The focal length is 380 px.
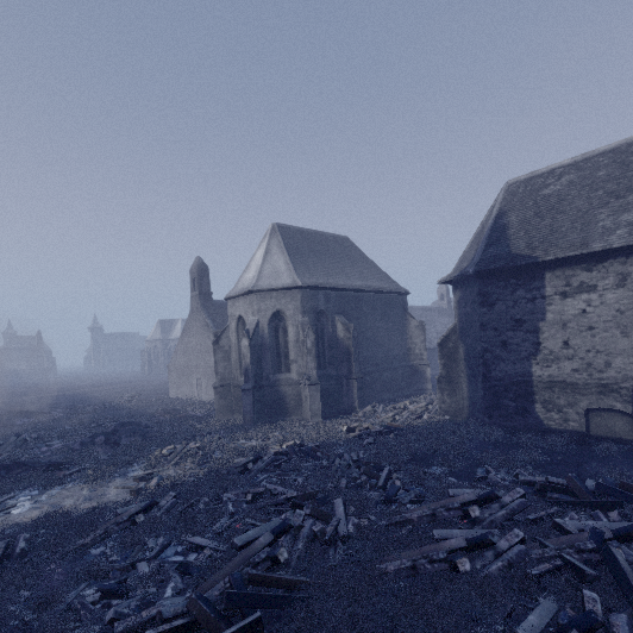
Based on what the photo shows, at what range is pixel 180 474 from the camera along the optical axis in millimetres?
12466

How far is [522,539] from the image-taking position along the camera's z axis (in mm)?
6945

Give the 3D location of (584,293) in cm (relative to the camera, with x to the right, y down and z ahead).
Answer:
(972, -79, 1383)

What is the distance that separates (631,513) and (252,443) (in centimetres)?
1310

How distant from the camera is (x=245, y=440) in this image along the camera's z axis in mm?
17318

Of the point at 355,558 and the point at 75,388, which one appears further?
the point at 75,388

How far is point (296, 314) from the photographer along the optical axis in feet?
69.7

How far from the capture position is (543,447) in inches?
549

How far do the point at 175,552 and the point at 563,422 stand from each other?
14003 mm

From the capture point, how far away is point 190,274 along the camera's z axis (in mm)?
35568

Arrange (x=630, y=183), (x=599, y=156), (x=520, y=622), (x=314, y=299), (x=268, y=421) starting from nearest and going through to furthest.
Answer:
(x=520, y=622), (x=630, y=183), (x=599, y=156), (x=268, y=421), (x=314, y=299)

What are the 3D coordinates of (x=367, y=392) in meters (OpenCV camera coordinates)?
(3.20, 4.88, 23.94)

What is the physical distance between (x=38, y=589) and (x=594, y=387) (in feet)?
55.3

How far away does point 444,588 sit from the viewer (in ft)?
19.8

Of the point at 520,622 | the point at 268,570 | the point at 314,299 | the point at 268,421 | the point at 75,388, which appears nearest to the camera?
the point at 520,622

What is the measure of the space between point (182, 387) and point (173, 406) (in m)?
5.41

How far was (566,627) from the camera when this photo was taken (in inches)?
189

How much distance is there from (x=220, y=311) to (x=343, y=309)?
616 inches

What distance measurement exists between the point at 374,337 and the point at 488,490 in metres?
16.0

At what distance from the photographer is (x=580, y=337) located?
45.7ft

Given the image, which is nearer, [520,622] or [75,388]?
[520,622]

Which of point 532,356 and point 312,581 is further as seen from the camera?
point 532,356

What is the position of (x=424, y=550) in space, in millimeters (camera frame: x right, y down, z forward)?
(2008, 4384, 6879)
